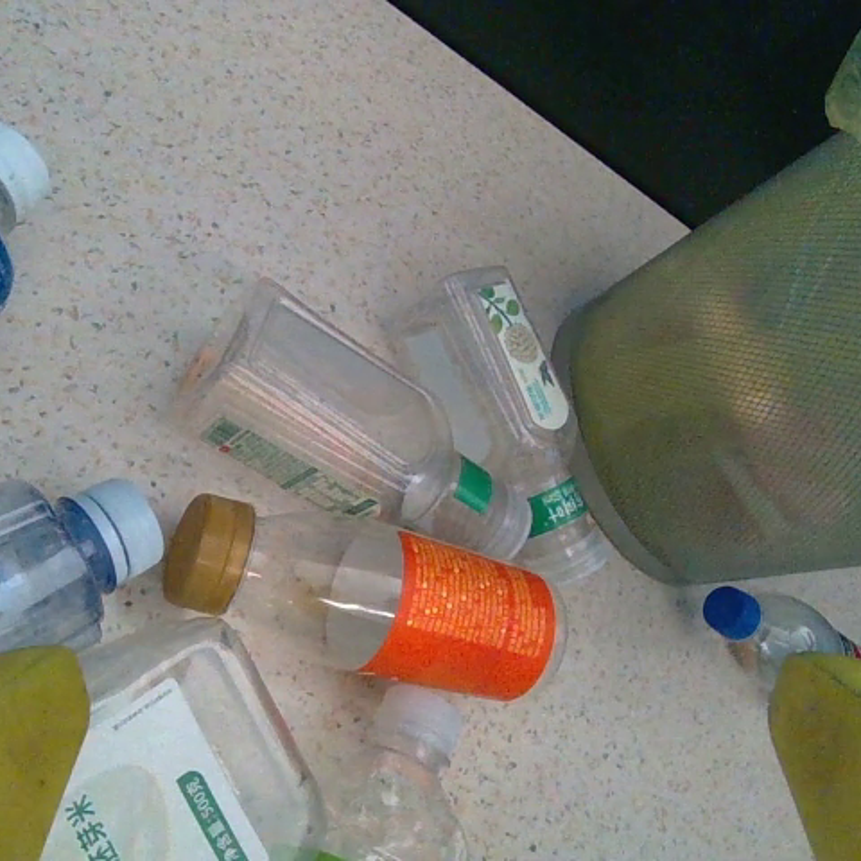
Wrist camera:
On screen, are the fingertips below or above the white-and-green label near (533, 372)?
below
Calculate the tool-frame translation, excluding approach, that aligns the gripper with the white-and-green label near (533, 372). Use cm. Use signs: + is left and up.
-5.1, -5.7
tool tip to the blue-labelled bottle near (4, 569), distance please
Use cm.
14.3
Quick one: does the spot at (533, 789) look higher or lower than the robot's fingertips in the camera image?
lower
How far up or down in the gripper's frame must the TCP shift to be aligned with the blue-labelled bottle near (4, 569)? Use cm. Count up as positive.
-4.4
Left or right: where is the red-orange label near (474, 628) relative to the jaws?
right
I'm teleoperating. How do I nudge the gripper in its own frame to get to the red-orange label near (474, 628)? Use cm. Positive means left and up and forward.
-1.8, -11.4, 13.4
